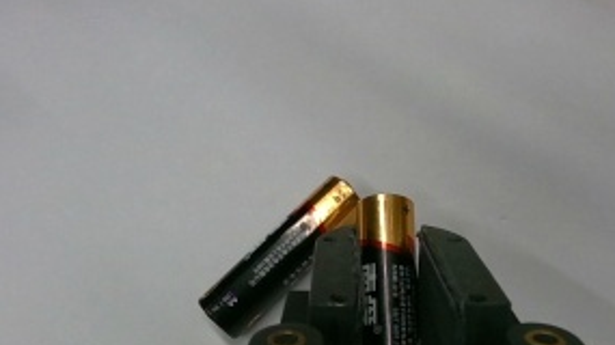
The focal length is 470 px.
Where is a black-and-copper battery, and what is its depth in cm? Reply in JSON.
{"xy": [236, 300], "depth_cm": 11.5}
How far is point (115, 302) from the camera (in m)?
0.134
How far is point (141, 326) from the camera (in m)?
0.129
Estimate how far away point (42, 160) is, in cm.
16.2
